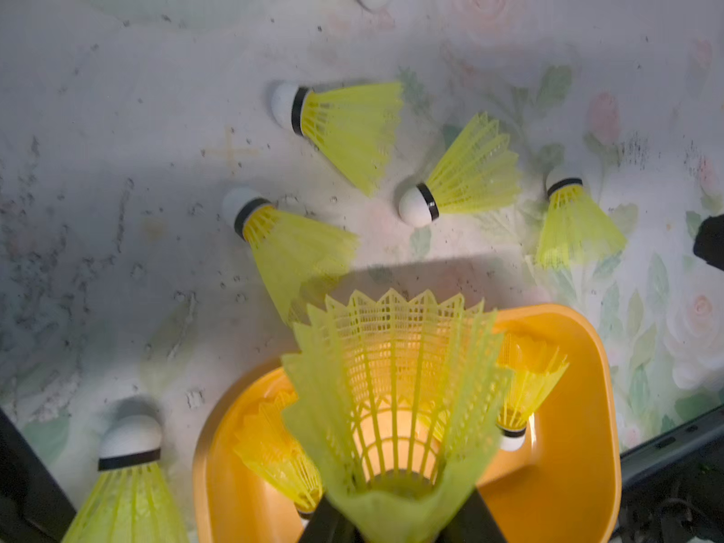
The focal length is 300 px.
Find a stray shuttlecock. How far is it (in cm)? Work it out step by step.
Location: (536, 360)
Edge pixels: (507, 451), (540, 339)
Size in the image = sqrt((540 - 507)^2 + (451 - 339)^2) = 117 px
Real size ≈ 8.1 cm
Depth = focal length * real size / size in the image = 300 * 8.1 / 117 = 20.8 cm
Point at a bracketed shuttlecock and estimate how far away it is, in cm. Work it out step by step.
Location: (473, 182)
Edge pixels: (440, 161), (493, 209)
Size in the image = sqrt((493 - 440)^2 + (209 - 161)^2) = 72 px
Real size ≈ 5.0 cm
Depth = focal length * real size / size in the image = 300 * 5.0 / 72 = 20.8 cm
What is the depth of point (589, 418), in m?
0.21
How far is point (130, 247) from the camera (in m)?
0.18
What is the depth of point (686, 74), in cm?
33.1
